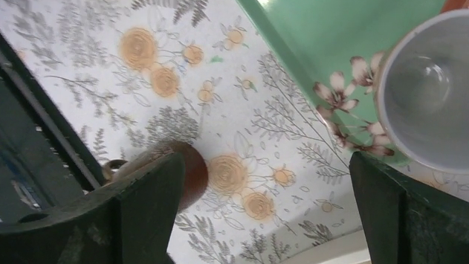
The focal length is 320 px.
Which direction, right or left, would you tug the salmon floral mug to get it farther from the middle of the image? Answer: Right
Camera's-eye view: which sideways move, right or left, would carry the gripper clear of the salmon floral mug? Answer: Left
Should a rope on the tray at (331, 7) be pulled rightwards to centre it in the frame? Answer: No
